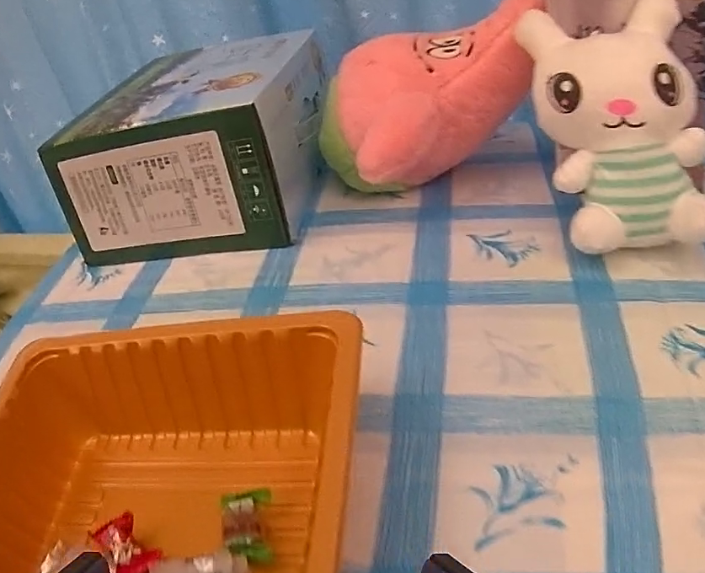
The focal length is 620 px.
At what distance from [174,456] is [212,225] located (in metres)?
0.222

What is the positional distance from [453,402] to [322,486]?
130mm

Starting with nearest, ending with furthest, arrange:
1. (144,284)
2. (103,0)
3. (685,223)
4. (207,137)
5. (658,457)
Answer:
(658,457)
(685,223)
(207,137)
(144,284)
(103,0)

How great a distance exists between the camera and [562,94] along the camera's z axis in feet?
1.367

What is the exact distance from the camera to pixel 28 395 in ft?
1.111

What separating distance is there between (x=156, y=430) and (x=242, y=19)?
2.010 ft

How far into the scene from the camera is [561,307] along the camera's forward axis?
0.406m

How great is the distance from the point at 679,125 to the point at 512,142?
24.2 cm

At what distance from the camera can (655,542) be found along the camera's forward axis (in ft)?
0.862

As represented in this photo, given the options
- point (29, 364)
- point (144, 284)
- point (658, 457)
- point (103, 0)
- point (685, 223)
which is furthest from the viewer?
point (103, 0)

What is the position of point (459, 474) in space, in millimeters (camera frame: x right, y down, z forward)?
(57, 96, 315)

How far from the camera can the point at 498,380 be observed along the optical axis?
36.3 cm

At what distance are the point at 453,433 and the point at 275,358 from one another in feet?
0.349

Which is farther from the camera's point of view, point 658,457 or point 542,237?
point 542,237

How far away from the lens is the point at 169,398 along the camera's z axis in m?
0.356

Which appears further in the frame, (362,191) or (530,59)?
(362,191)

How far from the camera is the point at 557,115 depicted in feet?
1.405

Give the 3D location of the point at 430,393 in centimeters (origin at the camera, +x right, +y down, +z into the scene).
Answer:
(4.6, 6.1, 36.4)

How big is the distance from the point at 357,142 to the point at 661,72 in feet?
0.824

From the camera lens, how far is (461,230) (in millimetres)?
501

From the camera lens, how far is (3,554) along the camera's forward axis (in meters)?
0.280

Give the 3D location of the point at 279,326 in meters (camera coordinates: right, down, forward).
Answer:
(-0.039, 0.021, 0.334)

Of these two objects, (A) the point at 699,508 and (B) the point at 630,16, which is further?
(B) the point at 630,16
